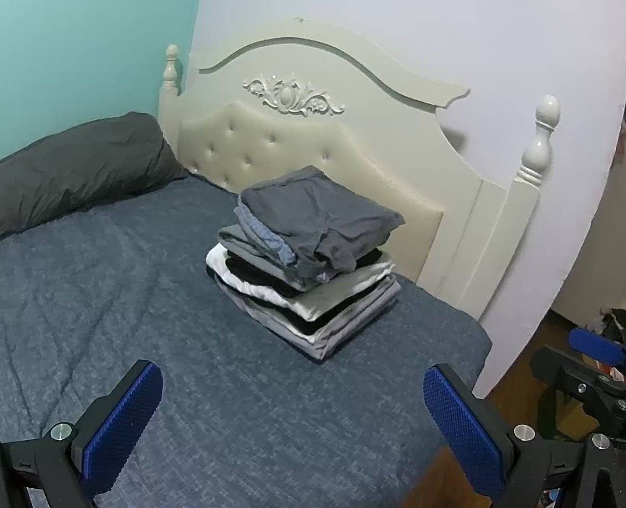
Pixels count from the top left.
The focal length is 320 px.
Which lies at a shorter distance from the camera: the cream headboard at (x=333, y=133) or the blue bedspread at (x=83, y=330)? blue bedspread
What's the depth to the point at (x=126, y=192), in metres? No need to be exact. Leave out the unit. 1.00
Hey, which is nearer the camera, the rolled dark grey duvet at (x=21, y=184) or the point at (x=122, y=421)? point at (x=122, y=421)
If I'm looking through this camera, how far away is the point at (x=450, y=476), in metres? No need to be exact. Leave out the unit. 0.95
